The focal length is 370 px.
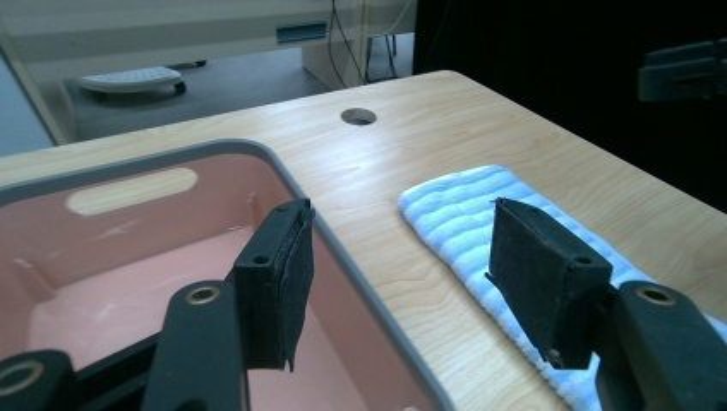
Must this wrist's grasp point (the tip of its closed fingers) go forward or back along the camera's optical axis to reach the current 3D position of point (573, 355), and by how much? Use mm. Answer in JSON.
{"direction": "back", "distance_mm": 39}

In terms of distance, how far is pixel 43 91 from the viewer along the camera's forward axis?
1167mm

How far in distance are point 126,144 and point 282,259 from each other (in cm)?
44.3

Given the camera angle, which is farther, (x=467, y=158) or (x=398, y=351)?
(x=467, y=158)

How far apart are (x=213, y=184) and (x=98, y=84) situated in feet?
5.60

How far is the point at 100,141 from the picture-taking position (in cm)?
42.9

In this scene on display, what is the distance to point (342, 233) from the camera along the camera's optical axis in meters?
0.34

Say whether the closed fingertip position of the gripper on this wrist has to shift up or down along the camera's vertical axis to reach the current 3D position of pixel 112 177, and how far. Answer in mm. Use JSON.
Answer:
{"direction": "up", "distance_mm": 27}

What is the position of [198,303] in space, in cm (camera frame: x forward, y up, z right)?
(6.4, -1.7, -2.9)

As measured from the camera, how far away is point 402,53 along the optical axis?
2.01 meters

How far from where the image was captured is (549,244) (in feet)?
0.26

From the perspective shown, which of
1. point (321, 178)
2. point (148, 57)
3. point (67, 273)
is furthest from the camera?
point (148, 57)

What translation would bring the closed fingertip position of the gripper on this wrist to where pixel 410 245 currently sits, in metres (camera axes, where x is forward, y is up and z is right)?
(0.223, -0.029, 0.033)

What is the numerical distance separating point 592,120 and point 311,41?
1.05 metres

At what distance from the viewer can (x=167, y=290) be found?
279 millimetres

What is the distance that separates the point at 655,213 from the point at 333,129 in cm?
37.8

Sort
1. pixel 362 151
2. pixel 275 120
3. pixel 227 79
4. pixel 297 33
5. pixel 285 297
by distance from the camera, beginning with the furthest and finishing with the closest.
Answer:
1. pixel 227 79
2. pixel 297 33
3. pixel 275 120
4. pixel 362 151
5. pixel 285 297

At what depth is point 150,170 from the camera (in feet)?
0.87

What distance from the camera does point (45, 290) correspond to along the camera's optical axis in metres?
0.26

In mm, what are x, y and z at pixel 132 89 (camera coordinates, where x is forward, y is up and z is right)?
(1615, 508, -1010)

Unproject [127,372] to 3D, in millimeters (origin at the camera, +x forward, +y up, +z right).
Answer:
(63, -28, -40)

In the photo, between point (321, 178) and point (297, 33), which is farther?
point (297, 33)

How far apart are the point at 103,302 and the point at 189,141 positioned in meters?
0.23

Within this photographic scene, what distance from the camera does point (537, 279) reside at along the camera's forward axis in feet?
0.27

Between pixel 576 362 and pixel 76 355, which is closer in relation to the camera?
pixel 576 362

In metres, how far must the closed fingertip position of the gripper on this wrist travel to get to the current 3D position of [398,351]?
0.08

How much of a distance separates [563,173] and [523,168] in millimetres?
46
